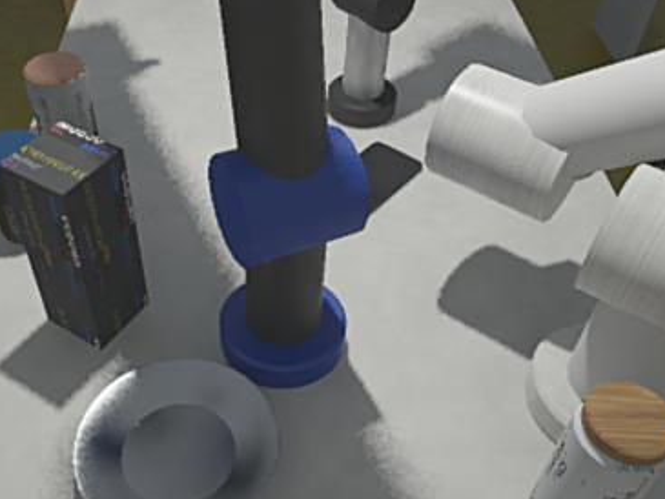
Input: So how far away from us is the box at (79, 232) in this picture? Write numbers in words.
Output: six hundred two millimetres
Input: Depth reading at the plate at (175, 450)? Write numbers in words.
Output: six hundred thirty-two millimetres
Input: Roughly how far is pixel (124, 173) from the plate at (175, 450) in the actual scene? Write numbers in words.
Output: two hundred forty-seven millimetres
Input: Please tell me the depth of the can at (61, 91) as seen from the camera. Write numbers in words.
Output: eight hundred fifty-four millimetres
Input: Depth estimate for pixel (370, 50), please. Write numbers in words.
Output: nine hundred thirty-five millimetres
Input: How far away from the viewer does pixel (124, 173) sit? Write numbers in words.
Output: six hundred twenty-eight millimetres
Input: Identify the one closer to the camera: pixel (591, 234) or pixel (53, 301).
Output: pixel (53, 301)
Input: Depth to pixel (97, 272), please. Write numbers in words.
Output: six hundred forty-eight millimetres
